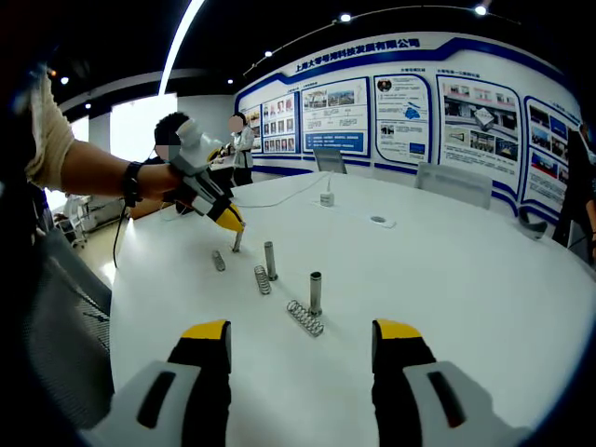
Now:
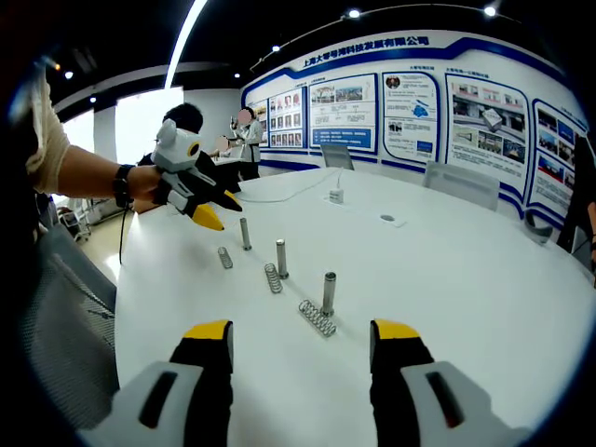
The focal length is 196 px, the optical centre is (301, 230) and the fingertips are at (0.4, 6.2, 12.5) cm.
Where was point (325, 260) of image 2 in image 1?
[314, 260]
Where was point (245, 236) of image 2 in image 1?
[238, 239]
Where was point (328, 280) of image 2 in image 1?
[313, 280]
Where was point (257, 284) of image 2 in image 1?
[248, 286]
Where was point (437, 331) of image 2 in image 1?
[432, 329]
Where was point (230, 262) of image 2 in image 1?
[223, 264]
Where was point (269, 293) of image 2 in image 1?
[259, 295]
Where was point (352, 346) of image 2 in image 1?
[340, 346]
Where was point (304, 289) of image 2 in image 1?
[291, 289]
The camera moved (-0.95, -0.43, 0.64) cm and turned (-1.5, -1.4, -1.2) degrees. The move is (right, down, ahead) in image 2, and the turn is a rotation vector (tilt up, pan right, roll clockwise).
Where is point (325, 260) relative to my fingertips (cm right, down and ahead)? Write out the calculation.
In image 1: (314, 260)
Lens distortion: small
With the camera's turn undone = (314, 260) rotated by (1.5, 1.4, 1.2) degrees = (318, 255)
Parallax in x = 318 - 325 = -7 px, too small to triangulate
Depth: about 31.1 cm
Right of the camera = (x - centre x) * depth / focal length = (325 - 301) * 31.1 / 196 = 3.8 cm
Down from the camera = (y - centre y) * depth / focal length = (260 - 230) * 31.1 / 196 = 4.8 cm
From the fingertips = (right, down, depth) - fingertips = (3.8, 4.8, 31.1) - (0.4, 6.2, 12.5) = (3.4, -1.4, 18.6) cm
Between the fingers? no
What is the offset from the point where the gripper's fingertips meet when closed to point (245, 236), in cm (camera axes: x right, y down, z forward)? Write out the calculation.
In image 1: (238, 239)
Lens distortion: small
With the camera's turn undone = (238, 239) rotated by (1.5, 1.4, 1.2) degrees = (243, 233)
Parallax in y = 233 - 236 = -3 px, too small to triangulate
Depth: about 33.0 cm
Right of the camera: about -9.7 cm
Down from the camera: about 1.0 cm
From the fingertips = (right, down, depth) - fingertips = (-9.7, 1.0, 33.0) - (0.4, 6.2, 12.5) = (-10.1, -5.2, 20.5) cm
Between the fingers? no
